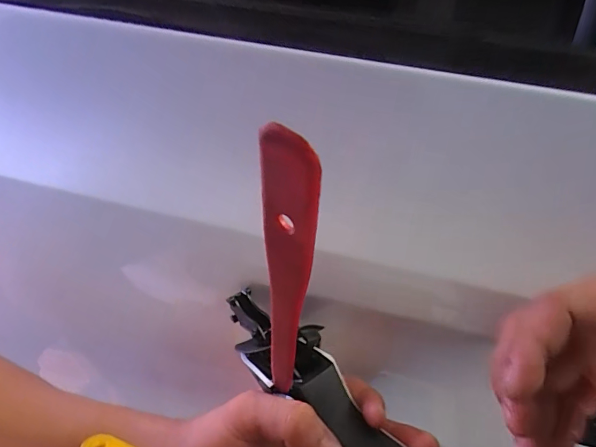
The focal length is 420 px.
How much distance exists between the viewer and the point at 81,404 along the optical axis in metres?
0.28

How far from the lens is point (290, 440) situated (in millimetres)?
220

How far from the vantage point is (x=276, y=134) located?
10.7cm

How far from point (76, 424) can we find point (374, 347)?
201 millimetres

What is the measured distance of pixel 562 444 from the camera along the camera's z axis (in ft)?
0.63

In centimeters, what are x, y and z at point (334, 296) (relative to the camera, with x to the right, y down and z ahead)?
(2.4, 4.8, 27.2)

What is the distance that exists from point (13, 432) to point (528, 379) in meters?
0.29

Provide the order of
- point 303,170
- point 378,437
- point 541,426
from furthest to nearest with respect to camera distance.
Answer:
point 378,437 > point 541,426 > point 303,170

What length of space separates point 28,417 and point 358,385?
0.692ft

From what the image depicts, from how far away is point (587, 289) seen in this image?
7.02 inches

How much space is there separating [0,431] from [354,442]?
0.22 meters

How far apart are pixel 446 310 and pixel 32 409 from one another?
0.890 ft

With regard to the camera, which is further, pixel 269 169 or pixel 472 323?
pixel 472 323

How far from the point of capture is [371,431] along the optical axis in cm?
23.9

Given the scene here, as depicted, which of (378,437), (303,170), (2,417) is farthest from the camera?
(2,417)

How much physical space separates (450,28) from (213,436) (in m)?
0.26

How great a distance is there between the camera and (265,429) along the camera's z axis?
224 millimetres

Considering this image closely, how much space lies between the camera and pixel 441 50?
0.842 feet

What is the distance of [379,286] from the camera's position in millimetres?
263

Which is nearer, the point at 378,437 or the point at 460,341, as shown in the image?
the point at 378,437

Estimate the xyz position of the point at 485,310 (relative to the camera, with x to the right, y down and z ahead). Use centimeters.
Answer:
(11.1, 5.2, 24.7)

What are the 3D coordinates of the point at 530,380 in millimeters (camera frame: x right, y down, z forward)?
(92, 62, 165)

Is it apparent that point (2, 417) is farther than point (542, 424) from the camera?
Yes
